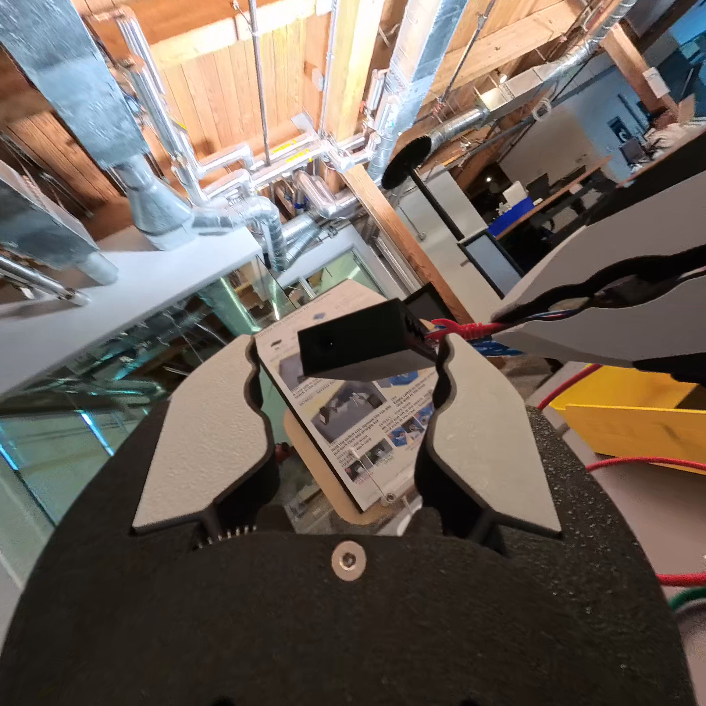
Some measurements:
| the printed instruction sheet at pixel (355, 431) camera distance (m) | 0.5 |
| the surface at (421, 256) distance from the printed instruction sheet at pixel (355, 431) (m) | 3.0 |
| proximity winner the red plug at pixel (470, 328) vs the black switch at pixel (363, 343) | black switch |
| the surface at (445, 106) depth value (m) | 4.3 |
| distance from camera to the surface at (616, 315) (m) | 0.1 |
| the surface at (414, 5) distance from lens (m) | 2.1 |
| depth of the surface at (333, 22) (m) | 2.2 |
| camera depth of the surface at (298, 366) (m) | 0.6 |
